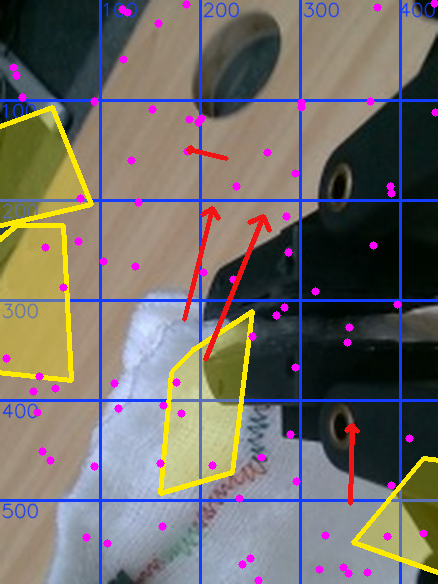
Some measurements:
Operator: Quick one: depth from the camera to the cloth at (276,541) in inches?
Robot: 4.5 inches
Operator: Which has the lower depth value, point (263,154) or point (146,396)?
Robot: point (146,396)
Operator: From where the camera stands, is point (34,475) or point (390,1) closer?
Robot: point (390,1)
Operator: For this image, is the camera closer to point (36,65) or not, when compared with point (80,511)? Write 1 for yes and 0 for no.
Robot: 0
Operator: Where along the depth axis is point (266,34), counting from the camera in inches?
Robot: 10.8 inches
